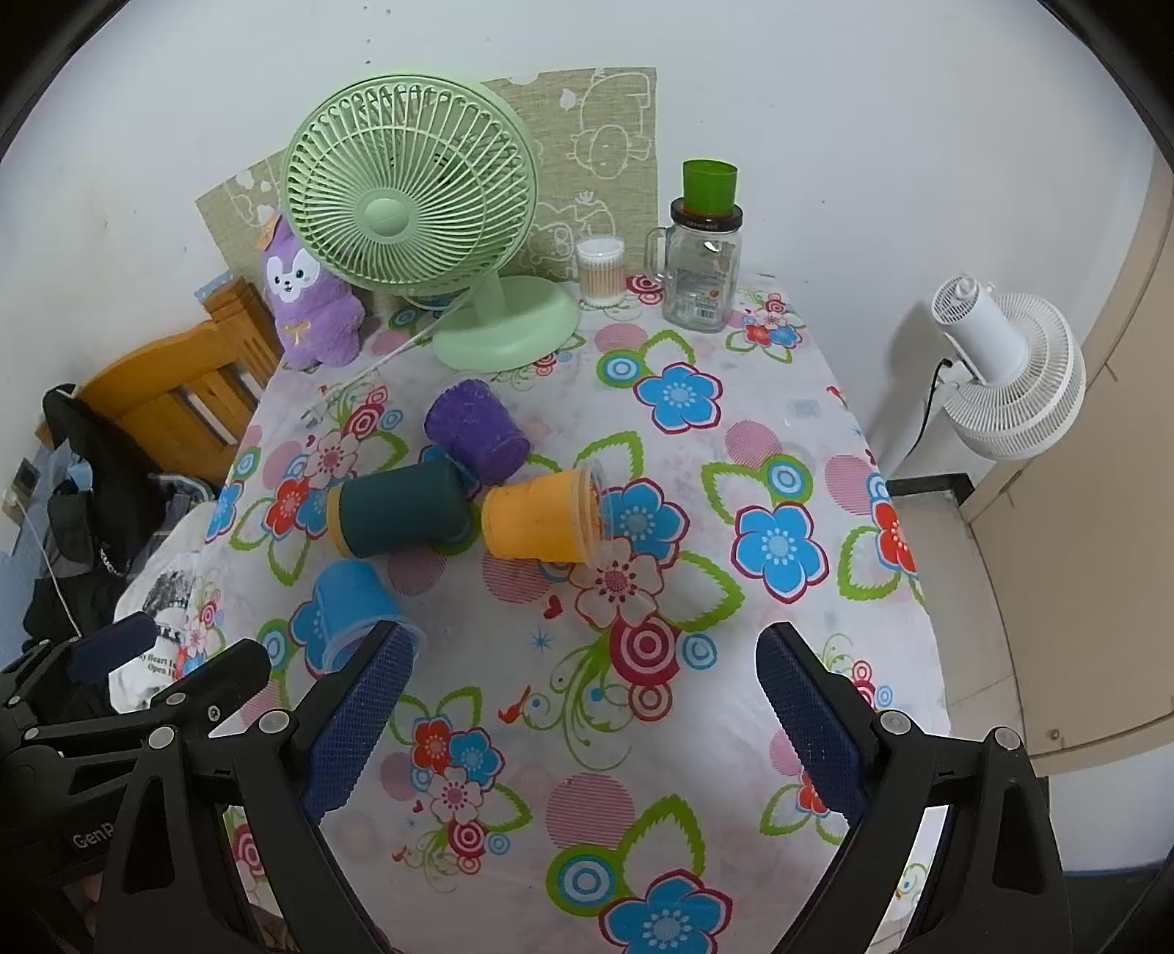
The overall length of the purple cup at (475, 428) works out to 9.1 cm.
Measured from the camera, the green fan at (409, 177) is 23.9 cm away.
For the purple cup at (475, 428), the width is 5.9 cm.
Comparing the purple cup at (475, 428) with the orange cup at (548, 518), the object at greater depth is the purple cup.
